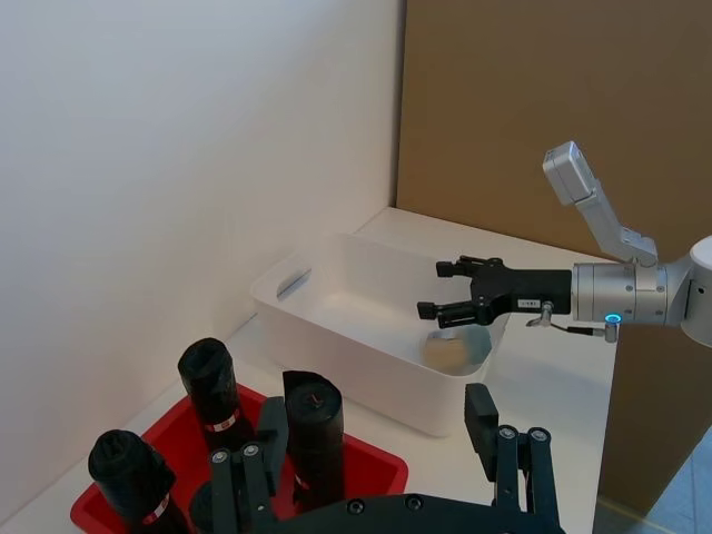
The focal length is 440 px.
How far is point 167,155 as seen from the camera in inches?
18.57

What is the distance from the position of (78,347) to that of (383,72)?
26.62 inches

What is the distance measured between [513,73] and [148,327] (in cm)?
70.0

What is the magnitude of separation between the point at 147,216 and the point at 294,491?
1.043ft

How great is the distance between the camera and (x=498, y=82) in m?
0.775

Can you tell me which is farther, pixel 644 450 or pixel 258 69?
pixel 644 450

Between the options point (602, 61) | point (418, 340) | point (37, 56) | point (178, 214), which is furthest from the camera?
point (602, 61)

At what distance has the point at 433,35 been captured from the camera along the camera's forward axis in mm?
798

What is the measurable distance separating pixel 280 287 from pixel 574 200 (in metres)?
0.387

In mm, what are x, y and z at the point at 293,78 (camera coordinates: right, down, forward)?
(-91, -257, 615)

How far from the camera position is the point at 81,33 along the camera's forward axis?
0.368 meters

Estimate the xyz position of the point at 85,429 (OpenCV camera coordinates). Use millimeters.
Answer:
(-298, 185, 474)

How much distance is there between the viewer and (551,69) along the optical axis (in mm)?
726

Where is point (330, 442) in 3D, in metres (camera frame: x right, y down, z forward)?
(-0.021, 0.144, 0.346)

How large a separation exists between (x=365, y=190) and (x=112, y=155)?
1.765 ft

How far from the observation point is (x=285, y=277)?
0.611m

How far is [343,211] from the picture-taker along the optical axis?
84.0cm

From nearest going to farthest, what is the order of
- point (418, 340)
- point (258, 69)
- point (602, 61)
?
1. point (258, 69)
2. point (418, 340)
3. point (602, 61)

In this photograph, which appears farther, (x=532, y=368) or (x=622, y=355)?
(x=622, y=355)

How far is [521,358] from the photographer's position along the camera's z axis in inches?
23.78

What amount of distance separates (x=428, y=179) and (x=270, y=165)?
407 millimetres

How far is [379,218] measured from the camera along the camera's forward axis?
95.3cm

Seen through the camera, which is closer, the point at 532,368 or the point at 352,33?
the point at 532,368
